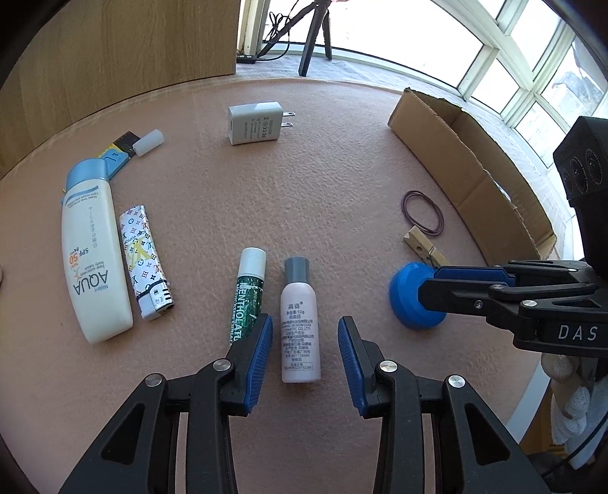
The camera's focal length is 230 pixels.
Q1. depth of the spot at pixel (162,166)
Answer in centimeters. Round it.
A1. Approximately 17 centimeters

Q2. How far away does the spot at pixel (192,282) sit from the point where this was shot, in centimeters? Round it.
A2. Approximately 13 centimeters

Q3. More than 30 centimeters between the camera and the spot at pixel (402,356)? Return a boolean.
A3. False

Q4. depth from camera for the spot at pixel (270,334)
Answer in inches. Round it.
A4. Approximately 4 inches

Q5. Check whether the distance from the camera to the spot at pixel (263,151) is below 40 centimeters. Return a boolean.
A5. True

